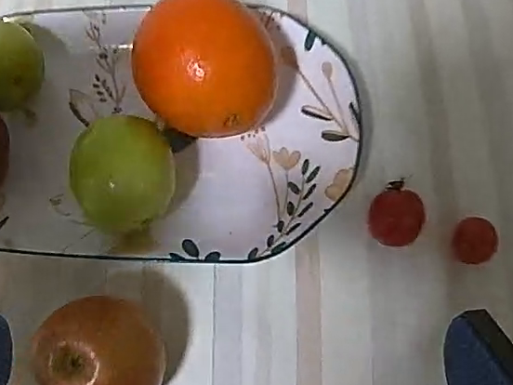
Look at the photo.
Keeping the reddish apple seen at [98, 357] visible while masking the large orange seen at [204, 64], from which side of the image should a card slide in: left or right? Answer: Right.
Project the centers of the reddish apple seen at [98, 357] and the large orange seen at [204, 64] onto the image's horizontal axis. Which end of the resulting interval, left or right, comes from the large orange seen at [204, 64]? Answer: Right.
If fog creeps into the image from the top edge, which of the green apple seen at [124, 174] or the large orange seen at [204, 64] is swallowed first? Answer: The large orange.
